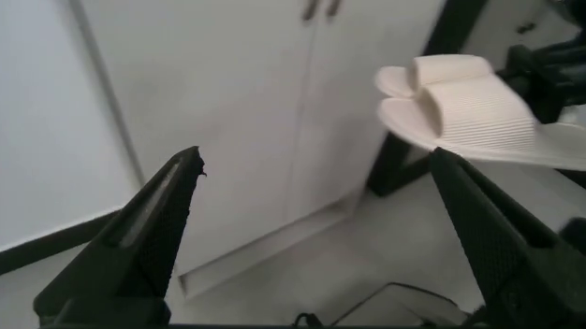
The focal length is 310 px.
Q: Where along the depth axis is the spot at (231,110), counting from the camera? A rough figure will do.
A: 36 centimetres.
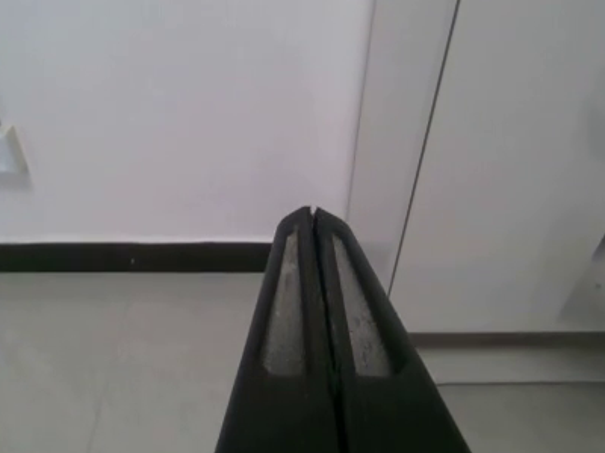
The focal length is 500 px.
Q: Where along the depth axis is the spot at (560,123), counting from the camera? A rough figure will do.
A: 49 centimetres.
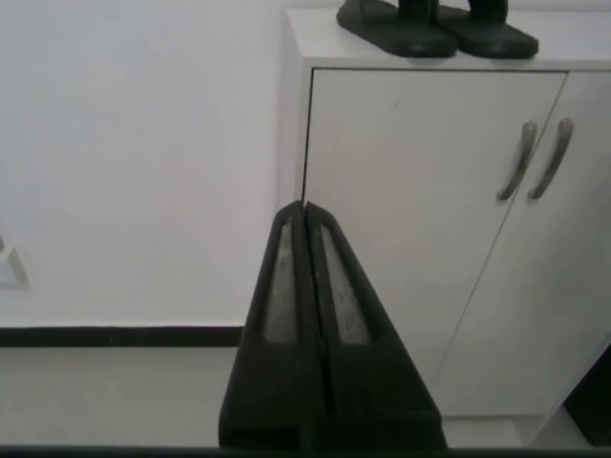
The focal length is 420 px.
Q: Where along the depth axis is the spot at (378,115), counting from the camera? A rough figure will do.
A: 39 centimetres.
